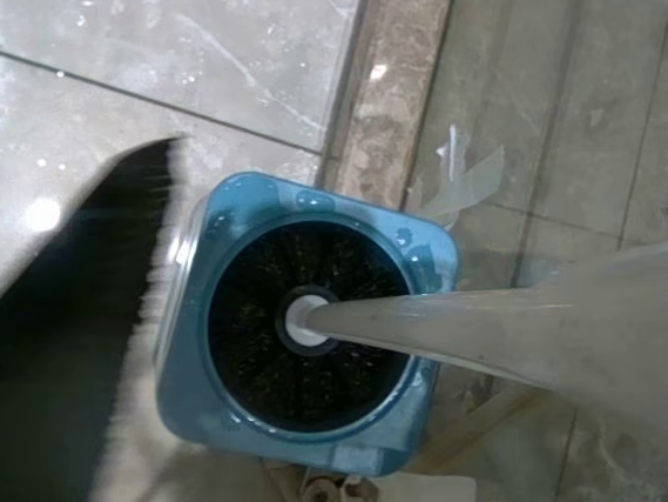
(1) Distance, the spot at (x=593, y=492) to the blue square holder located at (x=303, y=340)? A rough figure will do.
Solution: Looks like 300 mm.
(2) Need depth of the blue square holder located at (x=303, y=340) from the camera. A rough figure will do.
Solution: It's roughly 288 mm from the lens.
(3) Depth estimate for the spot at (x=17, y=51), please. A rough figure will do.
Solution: Close to 420 mm.
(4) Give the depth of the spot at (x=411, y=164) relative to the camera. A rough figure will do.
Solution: I'd estimate 425 mm.
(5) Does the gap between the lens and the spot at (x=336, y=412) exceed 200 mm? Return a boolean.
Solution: True
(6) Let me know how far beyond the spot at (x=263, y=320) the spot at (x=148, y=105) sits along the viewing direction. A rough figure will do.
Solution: It's 155 mm farther away.
